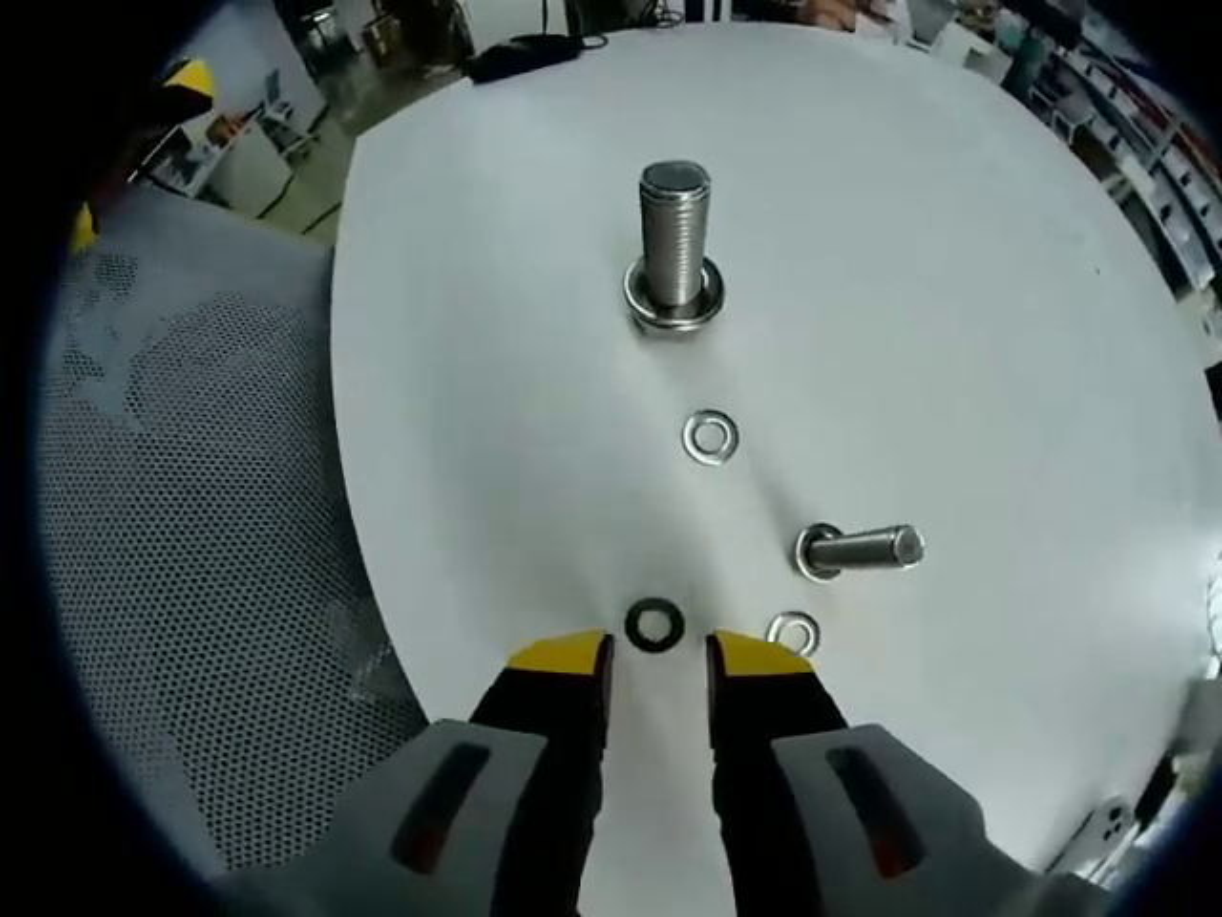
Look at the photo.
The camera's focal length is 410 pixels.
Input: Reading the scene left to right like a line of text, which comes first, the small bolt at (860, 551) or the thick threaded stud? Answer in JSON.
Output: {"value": "the thick threaded stud"}
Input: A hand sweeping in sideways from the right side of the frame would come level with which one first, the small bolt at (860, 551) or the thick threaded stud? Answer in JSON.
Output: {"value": "the small bolt"}
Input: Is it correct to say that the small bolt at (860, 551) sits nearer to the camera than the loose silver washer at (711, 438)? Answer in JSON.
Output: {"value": "yes"}
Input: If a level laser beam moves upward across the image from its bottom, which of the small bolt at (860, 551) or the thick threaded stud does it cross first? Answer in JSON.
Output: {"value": "the small bolt"}
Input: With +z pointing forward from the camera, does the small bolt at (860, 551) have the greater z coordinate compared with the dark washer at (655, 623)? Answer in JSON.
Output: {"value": "no"}
